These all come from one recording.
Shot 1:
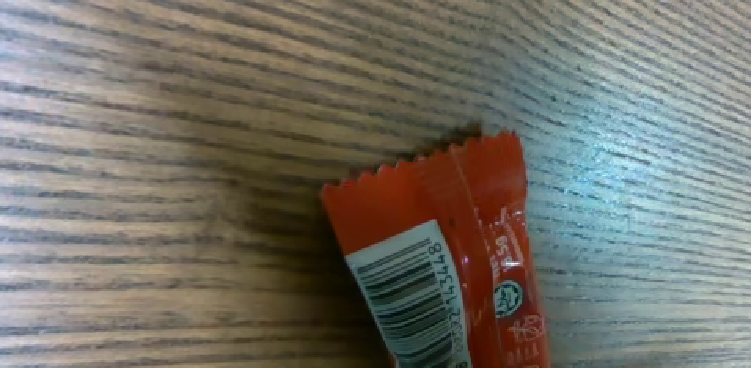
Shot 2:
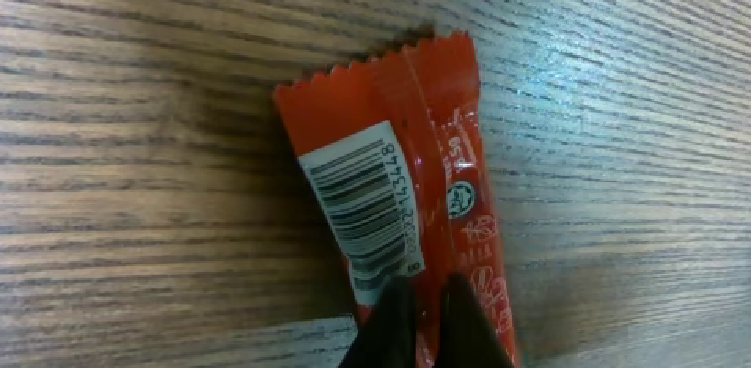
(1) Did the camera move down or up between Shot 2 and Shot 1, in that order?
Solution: Up.
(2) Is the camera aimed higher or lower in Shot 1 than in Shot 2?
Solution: Higher.
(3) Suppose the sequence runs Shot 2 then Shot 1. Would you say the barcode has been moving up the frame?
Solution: No.
